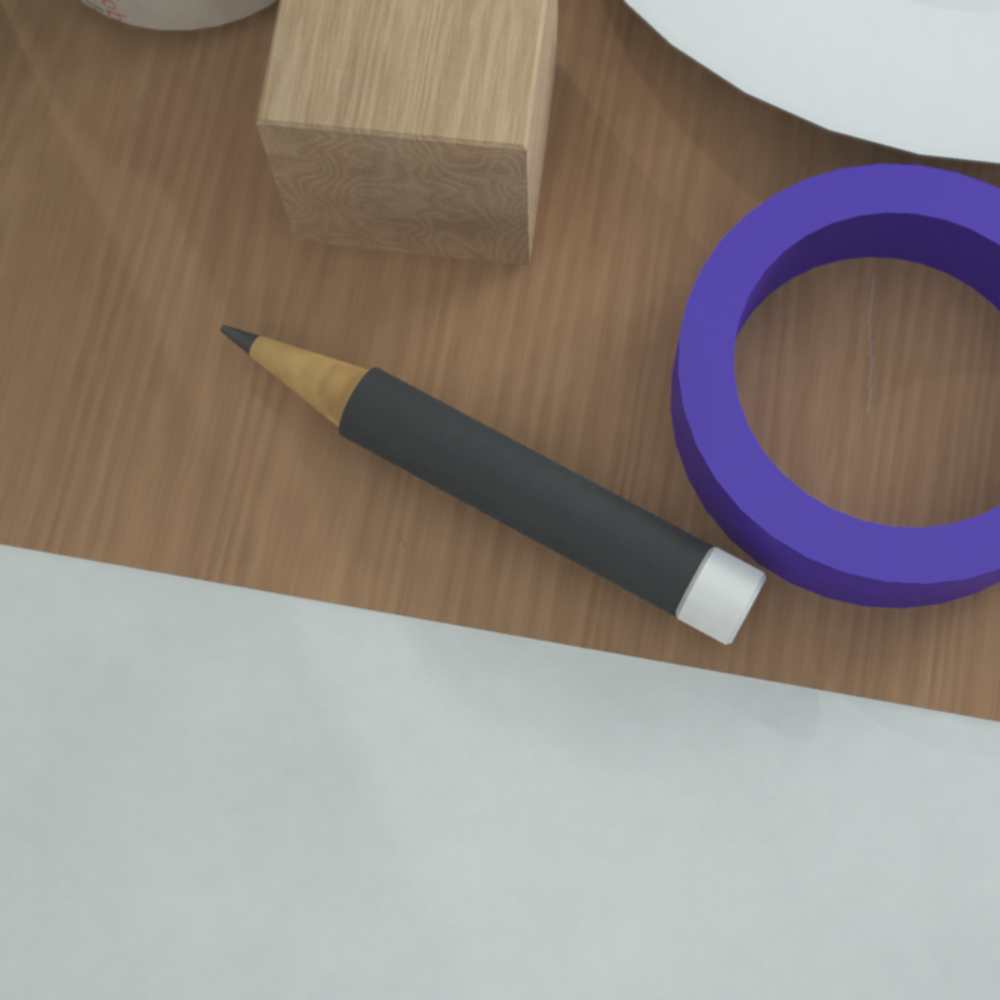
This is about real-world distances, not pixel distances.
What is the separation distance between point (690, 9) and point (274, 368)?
135 millimetres

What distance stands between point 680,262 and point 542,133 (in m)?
0.046

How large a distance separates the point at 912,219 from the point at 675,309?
59mm

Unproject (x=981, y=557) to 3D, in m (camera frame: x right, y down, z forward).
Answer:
(0.104, 0.012, 0.345)

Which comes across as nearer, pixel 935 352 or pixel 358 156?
pixel 358 156

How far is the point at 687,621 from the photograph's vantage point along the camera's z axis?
0.357 metres

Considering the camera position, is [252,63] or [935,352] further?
[252,63]

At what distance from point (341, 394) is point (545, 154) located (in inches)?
3.41

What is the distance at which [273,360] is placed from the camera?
1.231 feet

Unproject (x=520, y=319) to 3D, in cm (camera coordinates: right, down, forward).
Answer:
(0.5, -4.4, 39.0)

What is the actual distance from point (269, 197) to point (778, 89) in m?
0.128

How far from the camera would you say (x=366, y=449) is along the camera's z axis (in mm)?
373

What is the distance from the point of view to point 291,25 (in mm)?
348

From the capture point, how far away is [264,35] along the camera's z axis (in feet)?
1.363

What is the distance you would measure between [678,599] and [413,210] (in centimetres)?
11.0

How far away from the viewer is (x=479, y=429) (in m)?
0.365

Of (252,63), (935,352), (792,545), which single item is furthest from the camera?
(252,63)

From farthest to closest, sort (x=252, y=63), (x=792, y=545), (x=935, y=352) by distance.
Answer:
1. (x=252, y=63)
2. (x=935, y=352)
3. (x=792, y=545)

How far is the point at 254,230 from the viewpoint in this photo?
399 millimetres

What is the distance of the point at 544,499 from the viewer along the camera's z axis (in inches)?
14.08

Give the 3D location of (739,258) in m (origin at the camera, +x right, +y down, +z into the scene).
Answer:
(0.055, -0.056, 0.367)

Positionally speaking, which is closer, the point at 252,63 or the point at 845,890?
the point at 845,890

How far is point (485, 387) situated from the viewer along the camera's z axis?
38.5 centimetres
